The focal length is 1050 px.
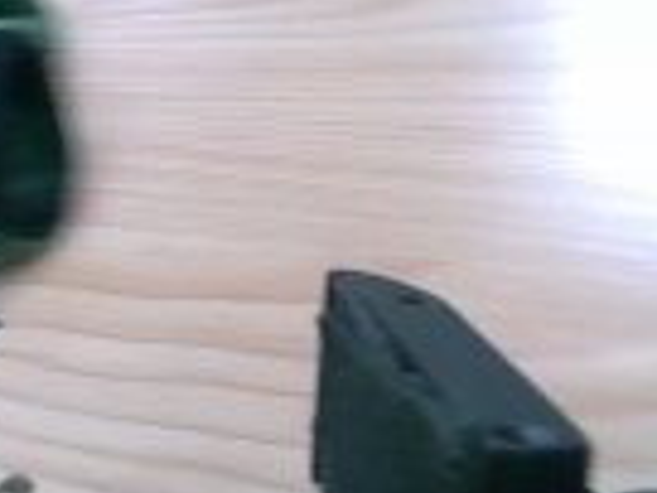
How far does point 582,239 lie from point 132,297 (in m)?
0.09

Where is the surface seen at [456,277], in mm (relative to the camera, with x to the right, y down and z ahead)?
(23, 6, 215)

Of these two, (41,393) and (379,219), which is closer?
(41,393)

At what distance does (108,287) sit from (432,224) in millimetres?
67

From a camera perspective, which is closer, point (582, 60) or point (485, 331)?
point (485, 331)

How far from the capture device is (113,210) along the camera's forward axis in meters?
0.23

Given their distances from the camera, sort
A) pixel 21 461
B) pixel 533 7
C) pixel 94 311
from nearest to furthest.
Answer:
pixel 21 461 → pixel 94 311 → pixel 533 7

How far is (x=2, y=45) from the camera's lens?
0.23m

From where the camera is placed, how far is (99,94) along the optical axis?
267mm

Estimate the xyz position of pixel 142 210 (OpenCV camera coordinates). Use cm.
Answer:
(-4.2, -0.8, 23.4)

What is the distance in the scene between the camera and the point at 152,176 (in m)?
0.24

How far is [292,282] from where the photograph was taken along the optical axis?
0.710 feet

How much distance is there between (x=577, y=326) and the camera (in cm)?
20.5

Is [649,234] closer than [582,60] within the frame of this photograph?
Yes

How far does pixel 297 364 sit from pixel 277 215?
41 millimetres

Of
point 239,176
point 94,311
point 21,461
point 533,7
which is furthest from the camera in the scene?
point 533,7

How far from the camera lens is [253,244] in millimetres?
225

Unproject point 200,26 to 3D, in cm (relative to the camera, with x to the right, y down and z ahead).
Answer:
(-3.5, -5.9, 28.4)

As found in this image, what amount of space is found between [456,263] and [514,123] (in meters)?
0.04

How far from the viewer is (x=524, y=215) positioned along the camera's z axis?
0.23m

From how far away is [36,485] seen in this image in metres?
0.18

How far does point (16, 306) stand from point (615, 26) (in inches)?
6.01
